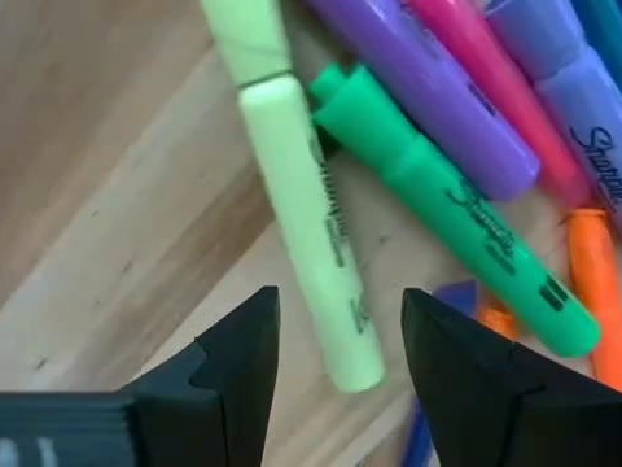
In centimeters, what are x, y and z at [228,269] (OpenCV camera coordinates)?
(-2.4, 1.0, 12.3)

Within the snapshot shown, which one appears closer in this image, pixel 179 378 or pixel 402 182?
pixel 179 378

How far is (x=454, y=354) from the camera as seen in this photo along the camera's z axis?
78 mm

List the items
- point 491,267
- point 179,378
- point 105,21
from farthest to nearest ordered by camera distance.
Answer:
point 491,267
point 105,21
point 179,378

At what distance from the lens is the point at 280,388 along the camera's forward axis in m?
0.138

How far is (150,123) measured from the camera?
107mm

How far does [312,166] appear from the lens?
4.11 inches

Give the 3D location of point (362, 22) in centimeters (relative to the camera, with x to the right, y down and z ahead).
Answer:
(1.2, -4.9, 9.8)

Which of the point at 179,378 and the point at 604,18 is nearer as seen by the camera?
the point at 179,378

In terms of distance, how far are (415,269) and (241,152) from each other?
63 millimetres

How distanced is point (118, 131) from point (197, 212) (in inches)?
1.12

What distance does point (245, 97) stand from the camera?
10.0 cm

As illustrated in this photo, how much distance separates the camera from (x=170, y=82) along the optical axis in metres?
0.105

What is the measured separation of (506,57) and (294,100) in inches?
2.33

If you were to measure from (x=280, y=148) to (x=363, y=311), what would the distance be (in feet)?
0.170

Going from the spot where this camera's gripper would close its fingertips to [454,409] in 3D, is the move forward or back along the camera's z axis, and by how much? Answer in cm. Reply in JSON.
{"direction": "back", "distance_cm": 3.1}

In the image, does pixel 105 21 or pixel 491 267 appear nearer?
pixel 105 21

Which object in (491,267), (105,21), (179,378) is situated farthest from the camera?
(491,267)

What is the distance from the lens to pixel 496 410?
6.5 centimetres

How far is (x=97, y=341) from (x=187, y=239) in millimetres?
43

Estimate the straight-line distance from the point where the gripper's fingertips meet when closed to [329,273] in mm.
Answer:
11

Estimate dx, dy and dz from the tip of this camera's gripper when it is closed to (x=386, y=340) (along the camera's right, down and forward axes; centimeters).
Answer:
(1.5, 1.5, 2.8)

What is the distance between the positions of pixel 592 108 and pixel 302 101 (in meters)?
0.079

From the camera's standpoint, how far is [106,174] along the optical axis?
110 mm

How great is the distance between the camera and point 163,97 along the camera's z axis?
10.6 cm

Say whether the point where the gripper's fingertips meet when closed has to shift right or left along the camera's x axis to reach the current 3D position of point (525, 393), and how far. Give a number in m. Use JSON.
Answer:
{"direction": "right", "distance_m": 0.021}

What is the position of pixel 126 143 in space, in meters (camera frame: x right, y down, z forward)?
(-0.048, -0.023, 0.108)
